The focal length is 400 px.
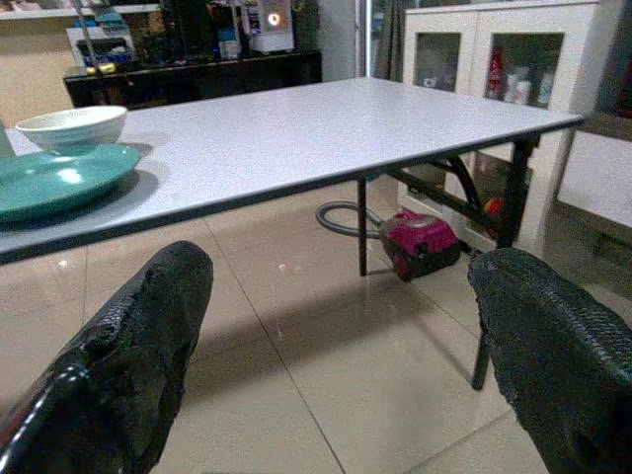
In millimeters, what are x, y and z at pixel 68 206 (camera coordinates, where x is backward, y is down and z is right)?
(-421, -28, -259)

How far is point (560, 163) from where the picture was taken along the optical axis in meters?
1.055

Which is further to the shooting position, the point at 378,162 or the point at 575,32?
the point at 575,32

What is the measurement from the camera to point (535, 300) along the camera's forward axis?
0.243ft

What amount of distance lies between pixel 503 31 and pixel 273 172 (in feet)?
3.085

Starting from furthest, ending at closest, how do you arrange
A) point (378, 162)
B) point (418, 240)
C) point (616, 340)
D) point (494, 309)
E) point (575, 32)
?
point (418, 240)
point (575, 32)
point (378, 162)
point (494, 309)
point (616, 340)

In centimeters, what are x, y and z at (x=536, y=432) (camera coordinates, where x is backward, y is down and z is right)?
(-7.7, 3.8, 4.3)

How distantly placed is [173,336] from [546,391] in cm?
7.0

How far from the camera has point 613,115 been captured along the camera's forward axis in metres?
0.946

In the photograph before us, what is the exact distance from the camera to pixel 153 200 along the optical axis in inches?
17.88

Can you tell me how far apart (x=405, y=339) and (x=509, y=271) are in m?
1.066

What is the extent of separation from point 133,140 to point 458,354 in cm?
90.5

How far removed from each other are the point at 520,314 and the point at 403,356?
1.023 metres

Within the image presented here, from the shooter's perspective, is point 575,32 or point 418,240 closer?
point 575,32

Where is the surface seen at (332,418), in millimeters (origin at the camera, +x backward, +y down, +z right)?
(-897, 416, 40)

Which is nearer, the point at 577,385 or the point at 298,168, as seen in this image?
the point at 577,385

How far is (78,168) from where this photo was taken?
52.5cm

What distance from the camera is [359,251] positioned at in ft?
4.362

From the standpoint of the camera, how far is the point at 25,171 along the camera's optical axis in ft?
1.694

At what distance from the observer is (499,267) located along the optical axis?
88mm

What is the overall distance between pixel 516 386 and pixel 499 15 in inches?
50.07

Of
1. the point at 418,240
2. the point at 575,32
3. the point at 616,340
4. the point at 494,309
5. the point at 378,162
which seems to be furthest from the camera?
the point at 418,240

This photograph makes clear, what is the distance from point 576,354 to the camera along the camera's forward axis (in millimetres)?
63
